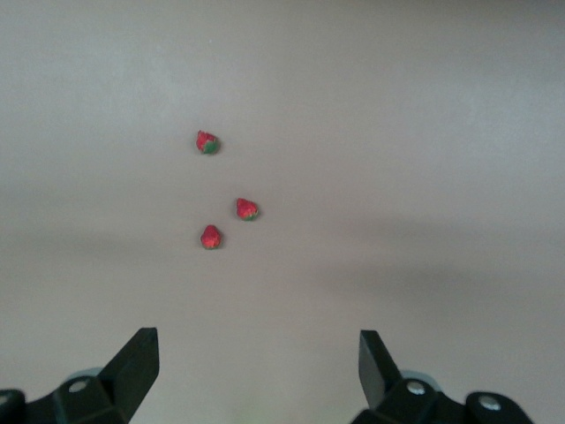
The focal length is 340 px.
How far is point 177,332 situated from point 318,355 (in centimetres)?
25.3

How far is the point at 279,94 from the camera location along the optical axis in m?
0.520

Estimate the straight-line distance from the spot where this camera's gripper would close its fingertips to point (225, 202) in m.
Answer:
0.412

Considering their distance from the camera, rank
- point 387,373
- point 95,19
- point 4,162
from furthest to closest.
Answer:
point 4,162, point 95,19, point 387,373

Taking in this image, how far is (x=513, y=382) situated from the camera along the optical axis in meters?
0.616

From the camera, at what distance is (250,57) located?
50.9 centimetres

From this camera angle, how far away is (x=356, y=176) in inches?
21.46

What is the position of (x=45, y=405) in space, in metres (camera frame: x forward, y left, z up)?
(0.104, 0.073, -0.059)

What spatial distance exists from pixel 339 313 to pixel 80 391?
0.529 meters

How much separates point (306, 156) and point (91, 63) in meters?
0.357

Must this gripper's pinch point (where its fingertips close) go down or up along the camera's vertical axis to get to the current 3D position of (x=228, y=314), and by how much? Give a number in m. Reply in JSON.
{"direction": "down", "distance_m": 0.118}

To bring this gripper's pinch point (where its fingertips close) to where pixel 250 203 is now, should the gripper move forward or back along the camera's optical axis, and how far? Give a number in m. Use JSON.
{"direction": "forward", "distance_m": 0.383}

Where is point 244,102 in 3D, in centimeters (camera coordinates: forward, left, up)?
(52.3, 6.1, 17.1)

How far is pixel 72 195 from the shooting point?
0.556 meters

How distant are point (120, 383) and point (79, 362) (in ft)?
2.078

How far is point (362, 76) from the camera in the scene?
0.512 metres

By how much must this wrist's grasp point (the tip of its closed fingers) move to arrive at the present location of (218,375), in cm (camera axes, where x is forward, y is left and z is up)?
(45.7, 11.0, -23.7)

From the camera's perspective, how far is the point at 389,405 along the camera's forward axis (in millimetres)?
99

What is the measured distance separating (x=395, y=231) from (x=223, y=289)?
12.07 inches

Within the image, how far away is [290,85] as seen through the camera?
516 millimetres

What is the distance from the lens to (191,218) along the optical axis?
0.565 metres

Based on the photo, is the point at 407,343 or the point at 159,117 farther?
the point at 407,343

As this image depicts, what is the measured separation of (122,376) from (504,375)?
71.5cm

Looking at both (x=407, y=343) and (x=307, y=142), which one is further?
(x=407, y=343)

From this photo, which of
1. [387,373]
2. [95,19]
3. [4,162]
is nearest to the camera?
[387,373]

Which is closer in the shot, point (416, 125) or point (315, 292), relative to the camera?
point (416, 125)

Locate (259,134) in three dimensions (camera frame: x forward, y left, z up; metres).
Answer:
(0.534, 0.039, 0.123)
